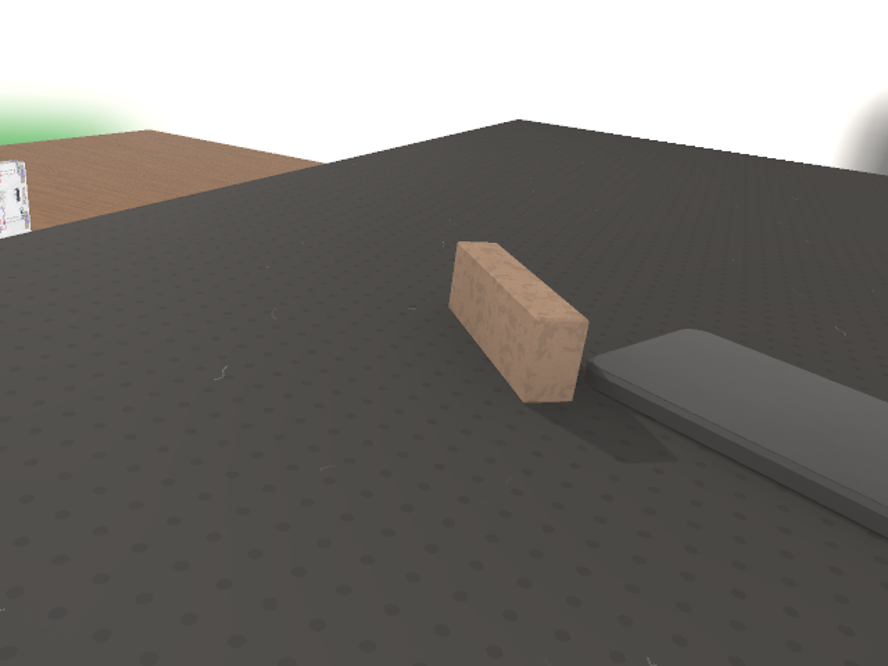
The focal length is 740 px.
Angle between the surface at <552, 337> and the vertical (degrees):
0
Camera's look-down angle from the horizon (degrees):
22
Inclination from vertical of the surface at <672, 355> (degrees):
90
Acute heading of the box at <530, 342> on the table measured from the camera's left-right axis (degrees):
74
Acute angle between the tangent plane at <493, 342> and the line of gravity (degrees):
0
